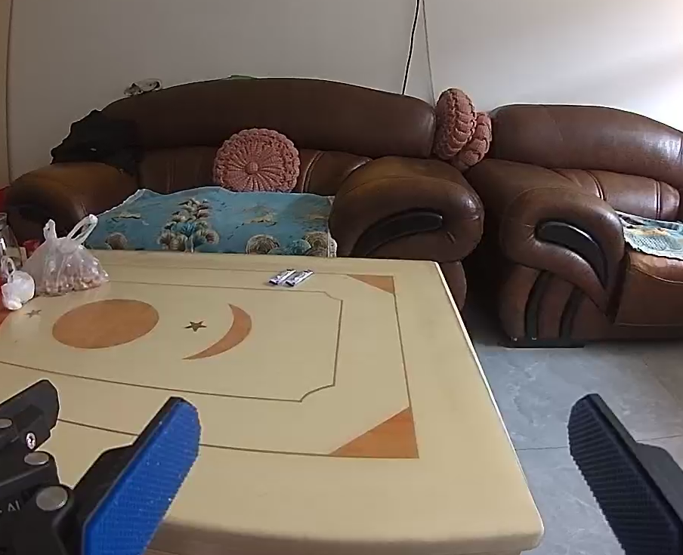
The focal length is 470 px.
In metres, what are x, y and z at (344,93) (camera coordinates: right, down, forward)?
(0.002, -0.827, 1.974)

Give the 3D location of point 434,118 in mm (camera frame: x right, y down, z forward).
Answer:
(412, -719, 1975)

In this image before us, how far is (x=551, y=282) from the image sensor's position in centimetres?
150.3

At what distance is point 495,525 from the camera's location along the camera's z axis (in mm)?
387

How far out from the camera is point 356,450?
0.499m

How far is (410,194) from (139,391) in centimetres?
105.9

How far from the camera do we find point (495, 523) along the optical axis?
1.281 feet

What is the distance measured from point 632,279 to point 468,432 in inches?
49.15

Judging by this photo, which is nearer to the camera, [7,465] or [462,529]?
[7,465]

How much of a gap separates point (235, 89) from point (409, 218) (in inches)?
44.74

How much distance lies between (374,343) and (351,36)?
6.089 feet

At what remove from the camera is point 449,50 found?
204.7 centimetres

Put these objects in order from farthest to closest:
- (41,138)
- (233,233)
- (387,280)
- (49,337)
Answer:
(41,138), (233,233), (387,280), (49,337)

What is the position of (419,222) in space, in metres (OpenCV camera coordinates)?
(0.246, -0.175, 1.448)

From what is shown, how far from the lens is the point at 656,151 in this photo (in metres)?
1.863

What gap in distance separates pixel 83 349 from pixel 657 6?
292.5cm

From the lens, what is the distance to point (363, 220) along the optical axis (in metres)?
1.469

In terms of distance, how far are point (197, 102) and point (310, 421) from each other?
73.56 inches

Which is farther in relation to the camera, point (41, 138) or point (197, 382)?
point (41, 138)

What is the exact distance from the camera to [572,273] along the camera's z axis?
1.469 metres

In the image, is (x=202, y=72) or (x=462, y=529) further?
(x=202, y=72)

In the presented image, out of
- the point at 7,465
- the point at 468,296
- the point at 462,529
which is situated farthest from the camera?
the point at 468,296

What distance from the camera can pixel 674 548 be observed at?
0.207 feet
